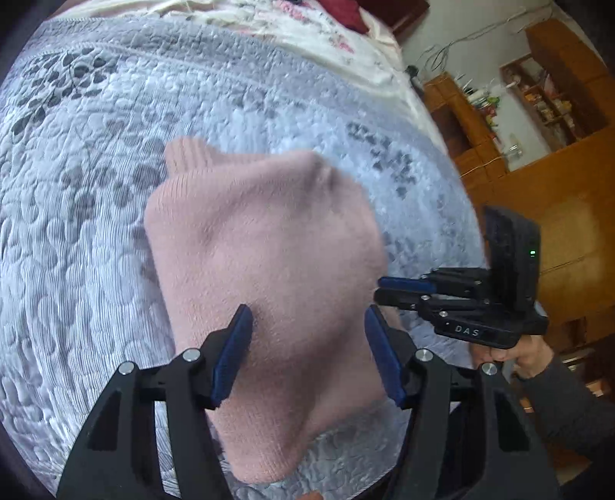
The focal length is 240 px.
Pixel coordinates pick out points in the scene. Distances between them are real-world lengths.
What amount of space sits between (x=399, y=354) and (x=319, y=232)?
12.4 centimetres

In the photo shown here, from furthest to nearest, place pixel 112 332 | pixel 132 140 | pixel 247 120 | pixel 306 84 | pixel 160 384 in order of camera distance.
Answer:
pixel 306 84
pixel 247 120
pixel 132 140
pixel 112 332
pixel 160 384

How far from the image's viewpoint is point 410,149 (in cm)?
49.9

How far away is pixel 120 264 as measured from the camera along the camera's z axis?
0.132 m

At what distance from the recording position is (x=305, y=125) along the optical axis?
1.127ft

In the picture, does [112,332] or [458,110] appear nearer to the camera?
[112,332]

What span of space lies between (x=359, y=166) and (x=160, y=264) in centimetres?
34.6

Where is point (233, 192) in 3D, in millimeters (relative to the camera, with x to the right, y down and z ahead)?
(-48, -38, 141)

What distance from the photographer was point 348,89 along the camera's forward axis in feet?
1.482

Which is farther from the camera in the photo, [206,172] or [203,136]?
[203,136]

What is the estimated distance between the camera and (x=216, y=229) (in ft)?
0.444

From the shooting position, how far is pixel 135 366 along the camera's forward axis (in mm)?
61

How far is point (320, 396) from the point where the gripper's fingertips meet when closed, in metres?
0.076

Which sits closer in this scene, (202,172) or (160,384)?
(160,384)

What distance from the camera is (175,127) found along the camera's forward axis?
201mm

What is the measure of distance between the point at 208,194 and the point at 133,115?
0.561ft

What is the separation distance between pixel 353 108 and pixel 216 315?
0.493 metres

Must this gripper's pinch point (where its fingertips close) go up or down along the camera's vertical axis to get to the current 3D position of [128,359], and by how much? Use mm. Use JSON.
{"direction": "down", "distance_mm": 37}

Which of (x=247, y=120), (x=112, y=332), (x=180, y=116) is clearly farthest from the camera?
(x=247, y=120)

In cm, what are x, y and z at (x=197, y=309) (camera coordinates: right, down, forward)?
(-6.3, 3.2, 12.2)

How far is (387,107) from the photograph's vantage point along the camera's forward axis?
0.538 meters

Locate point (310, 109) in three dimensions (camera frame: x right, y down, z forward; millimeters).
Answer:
(3, -258, 371)

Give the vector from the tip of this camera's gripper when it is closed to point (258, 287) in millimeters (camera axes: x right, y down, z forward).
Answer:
(-30, -14, 7)

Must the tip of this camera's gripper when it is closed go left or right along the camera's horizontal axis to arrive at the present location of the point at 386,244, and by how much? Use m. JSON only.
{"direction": "right", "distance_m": 0.114}

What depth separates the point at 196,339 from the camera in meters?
0.117

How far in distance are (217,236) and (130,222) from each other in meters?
0.086

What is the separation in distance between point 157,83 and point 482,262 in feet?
3.097
